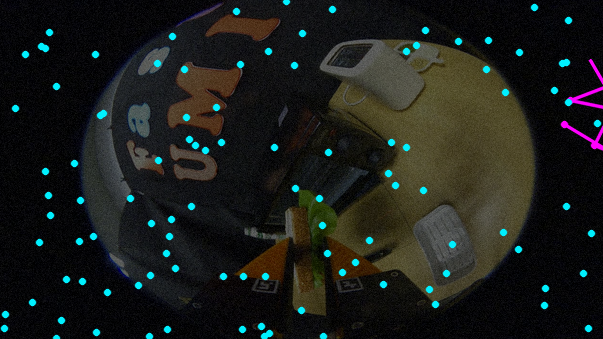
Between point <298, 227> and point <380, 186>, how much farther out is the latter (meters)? 0.16 m
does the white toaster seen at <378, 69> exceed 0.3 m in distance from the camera no
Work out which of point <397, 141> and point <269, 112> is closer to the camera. point <397, 141>
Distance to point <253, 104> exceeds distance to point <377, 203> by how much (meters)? 0.28 m
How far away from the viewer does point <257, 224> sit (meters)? 0.34 m
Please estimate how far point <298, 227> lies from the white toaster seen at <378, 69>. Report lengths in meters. 0.28 m
